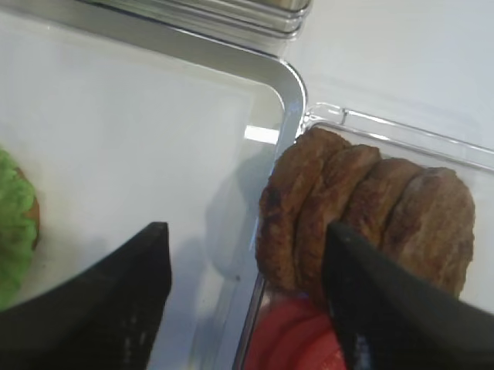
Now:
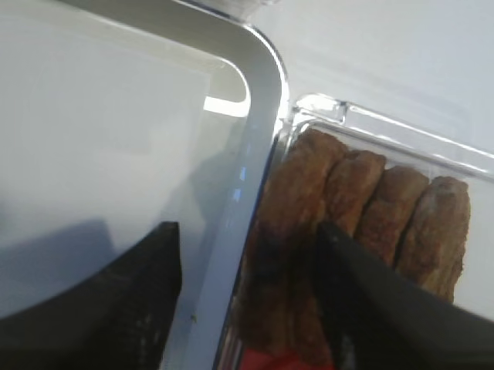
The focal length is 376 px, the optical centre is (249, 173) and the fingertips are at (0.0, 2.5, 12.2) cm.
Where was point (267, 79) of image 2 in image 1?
[293, 96]
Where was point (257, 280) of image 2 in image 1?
[267, 223]
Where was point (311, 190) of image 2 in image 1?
[307, 163]
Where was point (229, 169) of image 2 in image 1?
[266, 165]
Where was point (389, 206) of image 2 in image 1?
[376, 181]
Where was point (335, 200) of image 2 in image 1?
[330, 175]
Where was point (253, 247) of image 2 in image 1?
[264, 199]
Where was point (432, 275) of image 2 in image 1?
[415, 236]
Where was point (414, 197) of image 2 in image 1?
[403, 179]
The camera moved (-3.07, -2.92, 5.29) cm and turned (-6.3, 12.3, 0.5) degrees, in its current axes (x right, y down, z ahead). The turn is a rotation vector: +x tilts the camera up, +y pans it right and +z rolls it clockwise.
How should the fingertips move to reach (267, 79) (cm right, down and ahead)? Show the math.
Match in image 1: (293, 96)
Lens distortion: small
Corrected for the turn = (293, 96) rotated by (6.3, -12.3, -0.5) degrees = (211, 52)
Shift in x = 211 - 267 = -56 px
Pixels from centre = 211 - 249 = -38 px
Depth = (focal length * move right - pixels from centre * move ahead) / shift = (376 * (-3.07) - (-38) * 5.29) / (-56) = (-1154.32 - (-201.02)) / (-56) = -953.3 / (-56) = 17.0 cm
Right of the camera = (x - centre x) * depth / focal length = (267 - 249) * 17.0 / 376 = 0.8 cm
Down from the camera = (y - centre y) * depth / focal length = (79 - 173) * 17.0 / 376 = -4.2 cm
From the fingertips = (right, down, depth) - fingertips = (0.8, -4.2, 17.0) - (0.0, 2.5, 12.2) = (0.8, -6.7, 4.8) cm
If I closed now, would that point be between the fingertips? no
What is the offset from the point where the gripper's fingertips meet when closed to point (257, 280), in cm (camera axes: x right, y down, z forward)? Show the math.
Match in image 1: (267, 223)
Lens distortion: small
Corrected for the turn = (267, 223) rotated by (6.3, -12.3, -0.5) degrees = (186, 182)
Shift in y = 182 - 280 = -98 px
Pixels from centre = 182 - 173 = 9 px
Depth = (focal length * move down - pixels from centre * move ahead) / shift = (376 * (-2.92) - 9 * 5.29) / (-98) = (-1097.92 - 47.61) / (-98) = -1145.53 / (-98) = 11.7 cm
Right of the camera = (x - centre x) * depth / focal length = (257 - 249) * 11.7 / 376 = 0.2 cm
Down from the camera = (y - centre y) * depth / focal length = (280 - 173) * 11.7 / 376 = 3.3 cm
From the fingertips = (right, down, depth) - fingertips = (0.2, 3.3, 11.7) - (0.0, 2.5, 12.2) = (0.2, 0.8, -0.5) cm
If I closed now, would that point be between the fingertips? yes
